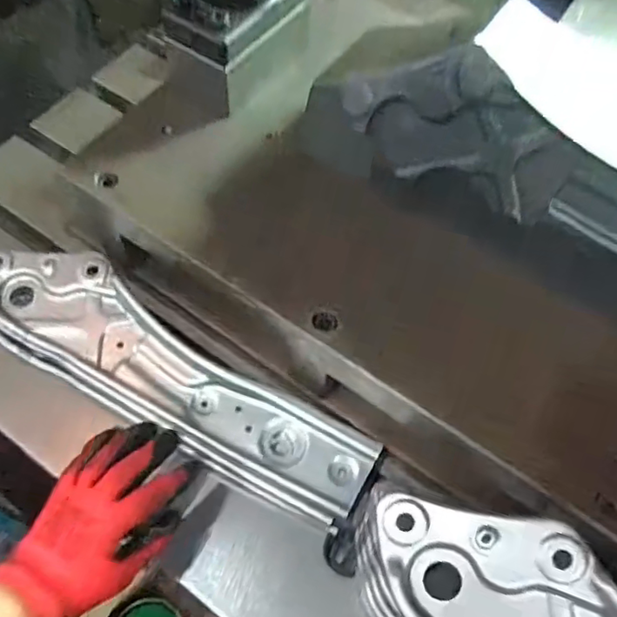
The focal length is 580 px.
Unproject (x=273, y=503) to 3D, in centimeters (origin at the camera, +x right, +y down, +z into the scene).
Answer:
(-3.3, 18.0, 50.2)

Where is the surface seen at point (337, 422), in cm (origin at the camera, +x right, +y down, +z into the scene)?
(2.6, 11.2, 53.6)

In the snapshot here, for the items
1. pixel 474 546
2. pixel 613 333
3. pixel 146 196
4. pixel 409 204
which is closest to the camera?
pixel 474 546

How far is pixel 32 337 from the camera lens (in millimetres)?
553

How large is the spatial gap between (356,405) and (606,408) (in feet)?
0.657

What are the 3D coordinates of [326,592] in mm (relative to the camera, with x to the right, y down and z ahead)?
(15, 248, 471)

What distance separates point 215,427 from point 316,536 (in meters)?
0.135

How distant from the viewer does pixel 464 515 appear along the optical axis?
0.374m

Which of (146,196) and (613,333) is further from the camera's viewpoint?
(146,196)

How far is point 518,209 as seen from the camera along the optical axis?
45.6 centimetres

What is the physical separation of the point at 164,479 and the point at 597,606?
11.93 inches

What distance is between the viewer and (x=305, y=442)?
513 millimetres

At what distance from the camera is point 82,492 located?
40.0cm

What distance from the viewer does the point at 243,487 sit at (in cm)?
50.4

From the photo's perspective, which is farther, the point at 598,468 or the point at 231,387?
the point at 231,387

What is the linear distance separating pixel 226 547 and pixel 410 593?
0.191 metres

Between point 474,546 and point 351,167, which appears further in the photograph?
point 351,167

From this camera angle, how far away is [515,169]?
1.475 feet

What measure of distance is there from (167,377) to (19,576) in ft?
0.721

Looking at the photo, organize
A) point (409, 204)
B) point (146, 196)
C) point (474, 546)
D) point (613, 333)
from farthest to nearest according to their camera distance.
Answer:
point (146, 196)
point (409, 204)
point (613, 333)
point (474, 546)

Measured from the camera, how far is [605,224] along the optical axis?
17.28 inches

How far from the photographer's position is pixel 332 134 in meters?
0.533

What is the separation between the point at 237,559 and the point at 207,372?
175 mm
